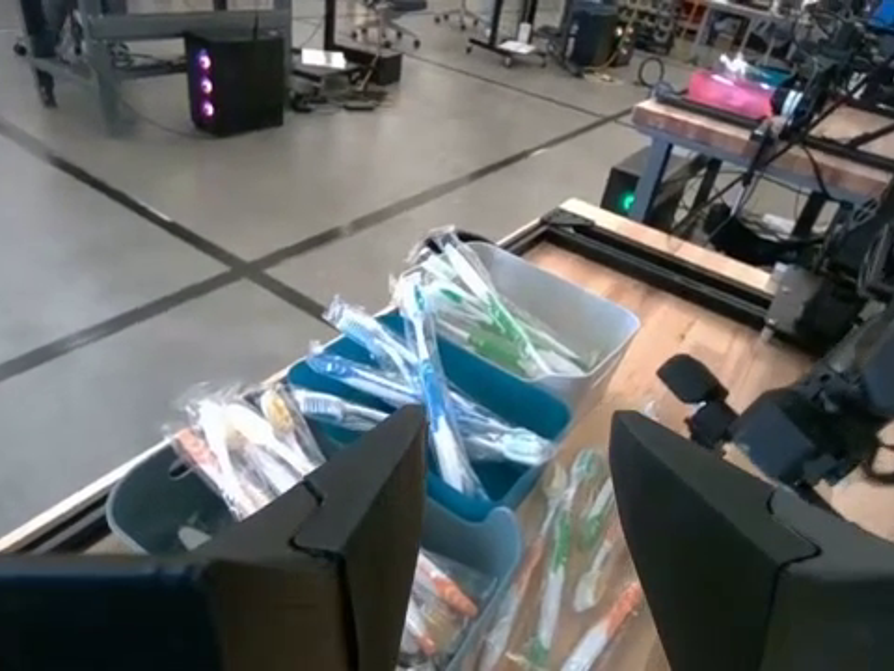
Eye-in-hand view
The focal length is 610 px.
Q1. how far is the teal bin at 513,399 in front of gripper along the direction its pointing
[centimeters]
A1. Approximately 33.7 centimeters

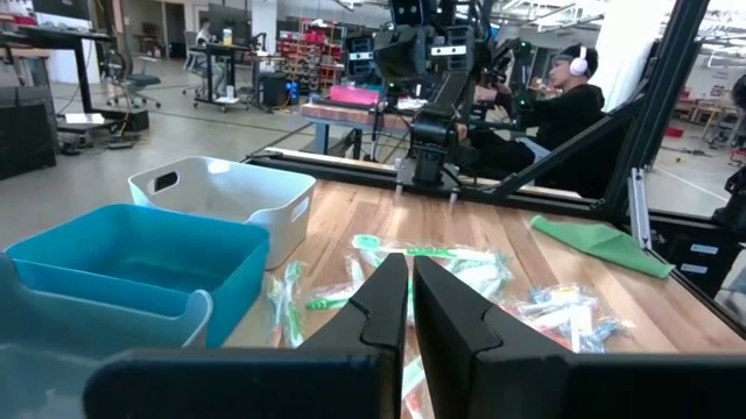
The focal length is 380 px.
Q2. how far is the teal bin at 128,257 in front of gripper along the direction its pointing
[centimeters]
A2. Approximately 29.0 centimeters

